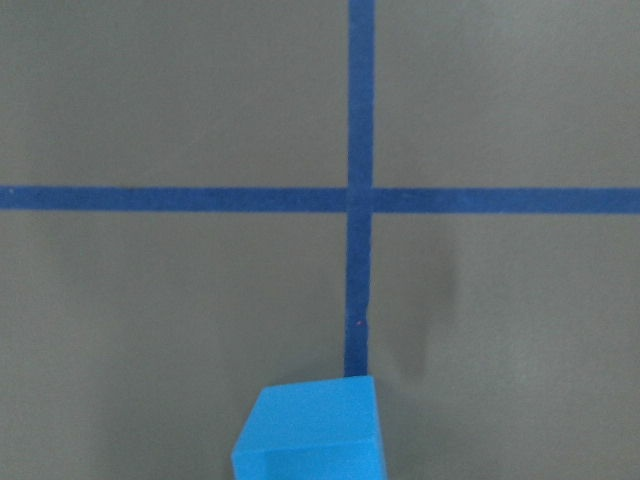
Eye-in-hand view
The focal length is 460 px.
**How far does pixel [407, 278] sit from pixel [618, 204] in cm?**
8.6

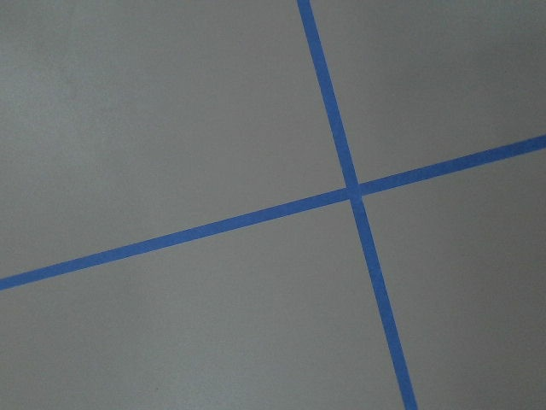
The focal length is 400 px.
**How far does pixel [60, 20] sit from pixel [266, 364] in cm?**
35.3

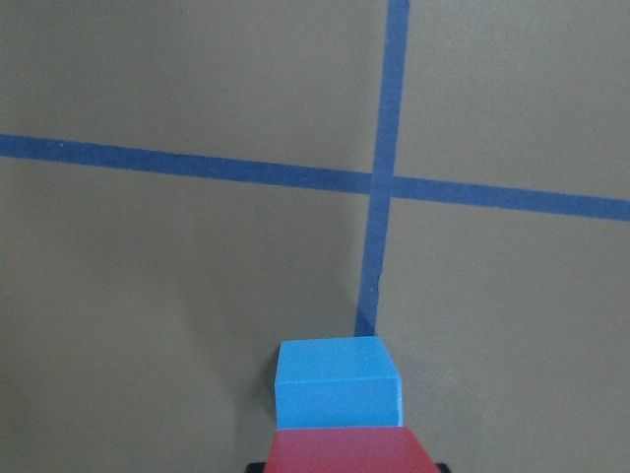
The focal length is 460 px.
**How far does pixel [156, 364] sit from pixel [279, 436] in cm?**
9.0

